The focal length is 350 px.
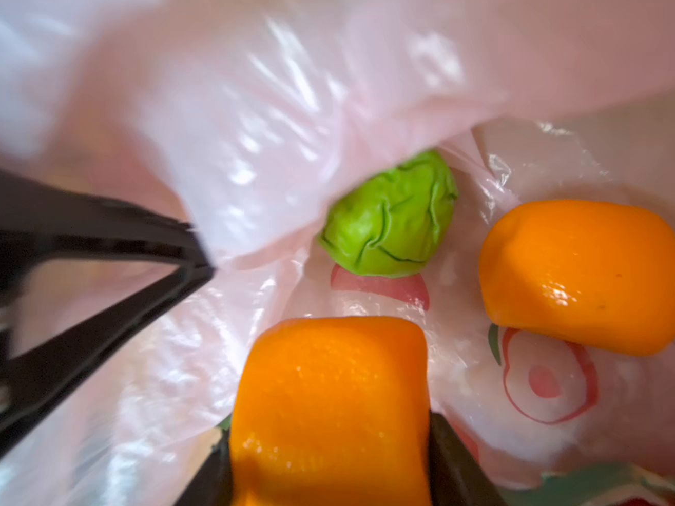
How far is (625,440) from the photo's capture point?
169 mm

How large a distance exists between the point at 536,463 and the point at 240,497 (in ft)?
0.542

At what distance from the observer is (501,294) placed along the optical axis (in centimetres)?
14.9

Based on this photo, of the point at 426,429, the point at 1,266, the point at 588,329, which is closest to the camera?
the point at 1,266

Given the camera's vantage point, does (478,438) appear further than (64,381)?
Yes

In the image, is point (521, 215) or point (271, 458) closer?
point (271, 458)

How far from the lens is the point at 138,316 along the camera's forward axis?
0.367 feet

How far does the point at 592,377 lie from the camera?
175mm

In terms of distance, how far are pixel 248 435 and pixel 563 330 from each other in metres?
0.122

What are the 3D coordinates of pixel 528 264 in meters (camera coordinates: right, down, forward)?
(0.076, 0.004, 0.138)

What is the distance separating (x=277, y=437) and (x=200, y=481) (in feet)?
0.055

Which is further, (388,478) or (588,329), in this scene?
(588,329)

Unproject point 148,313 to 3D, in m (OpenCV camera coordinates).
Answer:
(-0.063, 0.018, 0.115)

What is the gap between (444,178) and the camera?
0.503ft

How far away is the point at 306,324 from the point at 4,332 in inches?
2.56

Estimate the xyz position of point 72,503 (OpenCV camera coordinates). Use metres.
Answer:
(-0.190, 0.168, 0.257)

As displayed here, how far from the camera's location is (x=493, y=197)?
7.63 inches

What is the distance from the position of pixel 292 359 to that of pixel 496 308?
11.0 centimetres

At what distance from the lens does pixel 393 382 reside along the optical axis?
3.03 inches

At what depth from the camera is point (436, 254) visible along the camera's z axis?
0.666ft

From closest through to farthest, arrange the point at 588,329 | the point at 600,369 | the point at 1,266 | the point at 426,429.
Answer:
the point at 1,266 → the point at 426,429 → the point at 588,329 → the point at 600,369

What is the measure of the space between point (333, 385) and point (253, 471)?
0.075ft

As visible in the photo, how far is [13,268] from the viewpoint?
65 millimetres
